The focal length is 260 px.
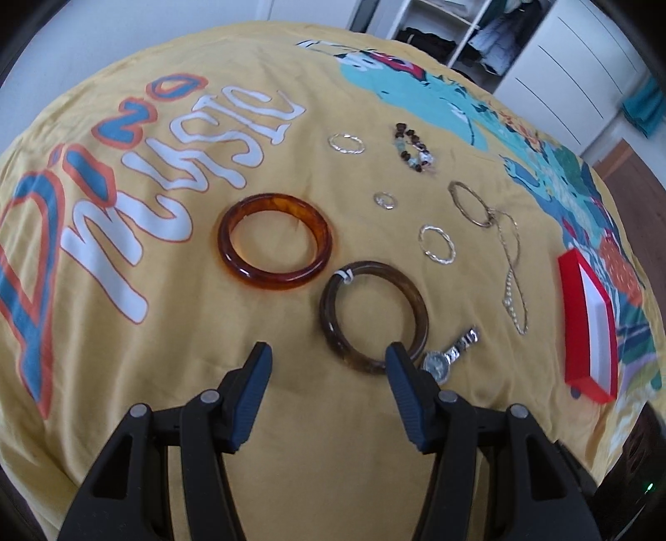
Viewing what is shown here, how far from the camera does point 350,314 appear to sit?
0.507 ft

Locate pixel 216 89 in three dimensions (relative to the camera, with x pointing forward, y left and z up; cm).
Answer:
(22.2, 13.6, 23.1)

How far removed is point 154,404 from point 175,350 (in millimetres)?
32

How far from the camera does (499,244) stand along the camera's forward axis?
9.63 inches

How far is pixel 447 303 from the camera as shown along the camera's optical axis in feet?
0.605

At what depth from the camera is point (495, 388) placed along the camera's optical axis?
0.531 ft

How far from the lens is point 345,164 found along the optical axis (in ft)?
0.723

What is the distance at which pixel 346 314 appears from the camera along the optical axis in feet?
0.504

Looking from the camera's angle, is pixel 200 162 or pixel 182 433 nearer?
pixel 182 433

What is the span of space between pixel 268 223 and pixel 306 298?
58 millimetres

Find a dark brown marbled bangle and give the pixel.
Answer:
(373,316)

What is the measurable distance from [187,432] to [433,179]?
0.300m

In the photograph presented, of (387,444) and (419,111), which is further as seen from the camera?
(419,111)

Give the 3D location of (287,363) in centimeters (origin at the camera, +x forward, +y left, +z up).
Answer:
(13.0, 2.2, -4.4)

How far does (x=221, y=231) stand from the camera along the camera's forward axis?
148 mm

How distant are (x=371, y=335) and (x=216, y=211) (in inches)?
5.03

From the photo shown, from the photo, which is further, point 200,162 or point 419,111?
point 419,111

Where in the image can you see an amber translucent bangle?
[274,244]

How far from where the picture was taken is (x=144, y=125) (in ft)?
0.558
